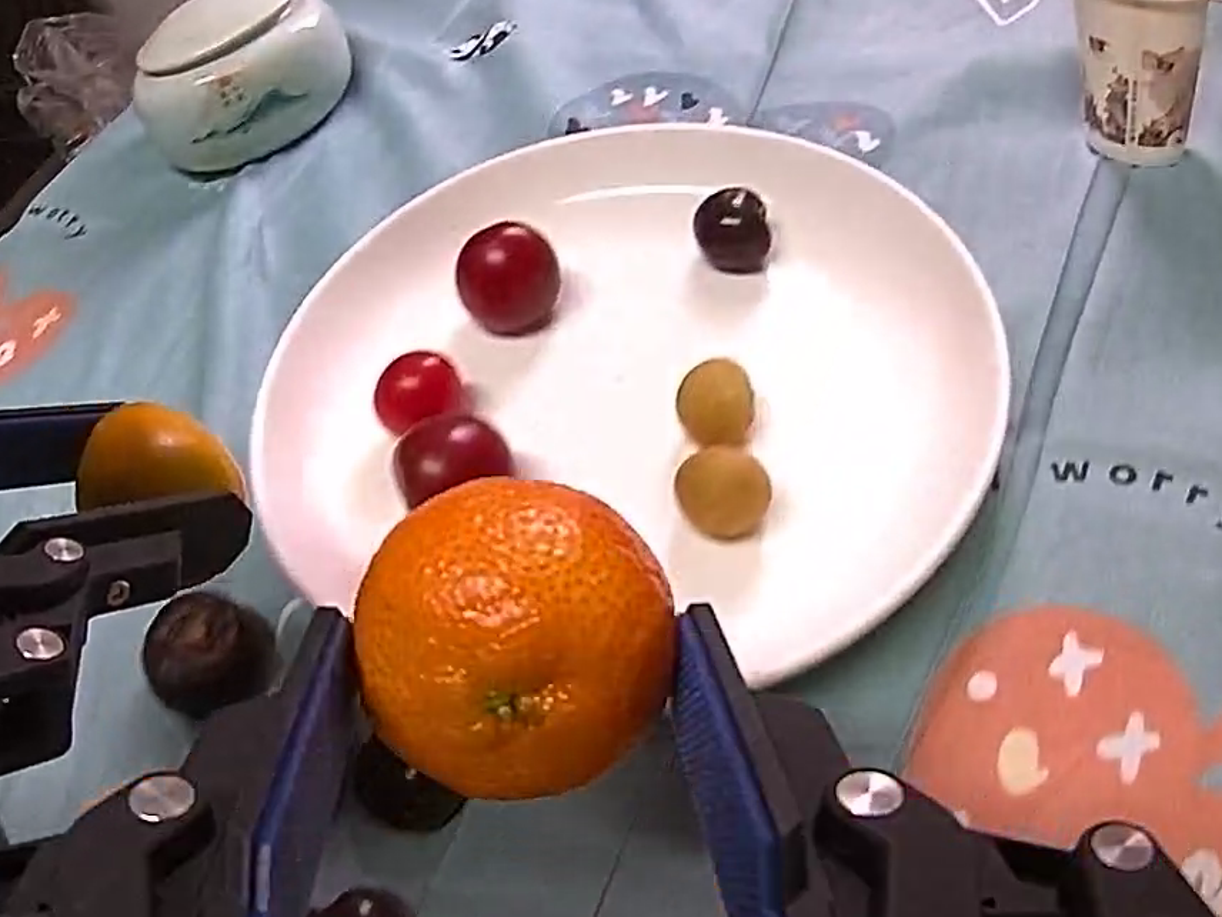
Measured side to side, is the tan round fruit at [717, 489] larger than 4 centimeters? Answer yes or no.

No.

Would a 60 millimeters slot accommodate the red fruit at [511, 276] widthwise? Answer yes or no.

Yes.

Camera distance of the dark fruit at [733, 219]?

Roughly 32.0 centimeters.

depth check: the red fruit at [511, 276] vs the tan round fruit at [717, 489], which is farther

The red fruit lies farther out.

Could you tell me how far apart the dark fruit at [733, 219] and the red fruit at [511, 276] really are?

Just about 8.6 centimeters.

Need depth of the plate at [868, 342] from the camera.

Roughly 29.0 centimeters.

